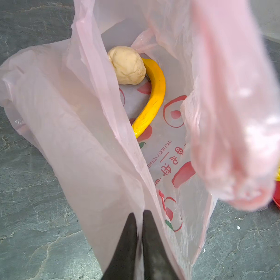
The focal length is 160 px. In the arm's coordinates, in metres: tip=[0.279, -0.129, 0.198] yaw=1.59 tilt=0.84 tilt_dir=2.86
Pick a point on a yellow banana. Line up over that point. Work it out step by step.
Yellow banana: pixel (155, 96)
Spot straight below the gripper: (139, 223)
Offset right in the picture: about 0.090 m
Offset up in the picture: about 0.187 m
Picture right, in the arm's axes = (cos(yaw), sin(yaw)) = (cos(1.59), sin(1.59)) = (-0.019, 1.000)
Picture up, in the arm's axes = (-sin(yaw), cos(yaw)) = (-1.000, -0.019)
Move = offset right * picture right + offset up * picture up = 0.090 * (-0.019, 1.000) + 0.187 * (-1.000, -0.019) = (-0.189, 0.086) m
New position = tip + move = (0.279, -0.129) + (-0.189, 0.086) = (0.090, -0.043) m
Distance to move = sqrt((-0.189)^2 + 0.086^2) = 0.208 m
Lined up before the move (within 0.02 m)? 0.208 >= 0.02, so no
